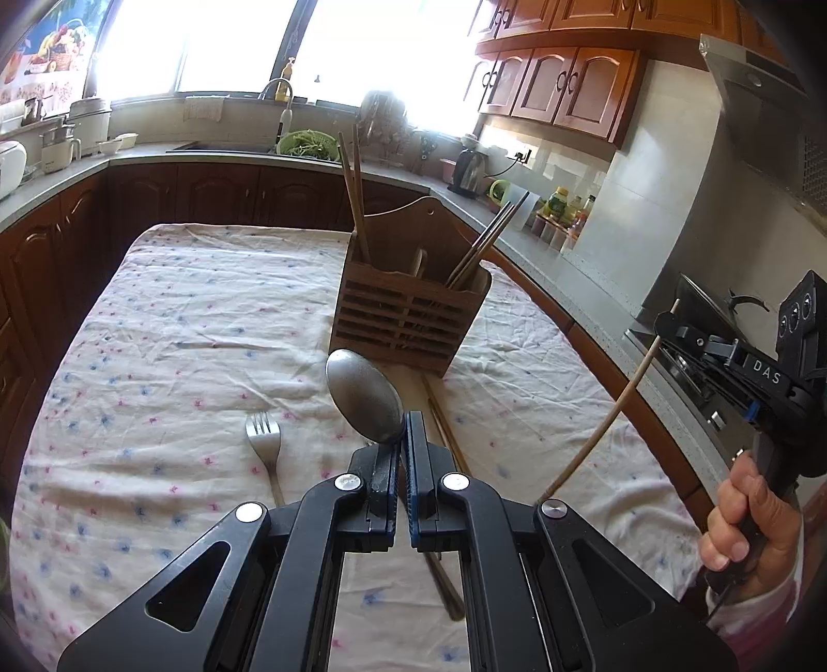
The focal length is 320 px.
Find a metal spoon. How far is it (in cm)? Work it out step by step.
Pixel: (365, 396)
Opposite edges: (331, 354), (398, 438)
Apparent size = √((398 − 331)² + (438 − 354)²) = 107 px
Actual size ≈ 3.5 cm
Depth = focal length × actual size ÷ apparent size = 320 × 3.5 ÷ 107 = 10.5 cm
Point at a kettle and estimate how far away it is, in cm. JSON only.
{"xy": [468, 173], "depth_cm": 131.3}
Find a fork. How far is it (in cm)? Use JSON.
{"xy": [265, 440], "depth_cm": 23.2}
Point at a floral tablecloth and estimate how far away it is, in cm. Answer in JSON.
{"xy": [181, 331], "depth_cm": 30.1}
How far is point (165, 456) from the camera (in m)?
0.19
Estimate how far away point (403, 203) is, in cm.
128.4
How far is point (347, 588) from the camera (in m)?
0.17
